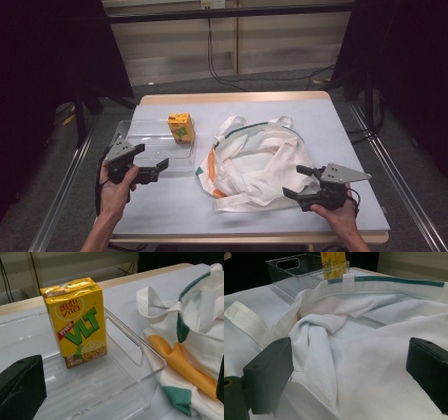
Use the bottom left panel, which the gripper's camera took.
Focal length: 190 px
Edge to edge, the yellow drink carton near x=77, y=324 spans 6.3 centimetres.
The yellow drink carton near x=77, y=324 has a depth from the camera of 23.0 centimetres.
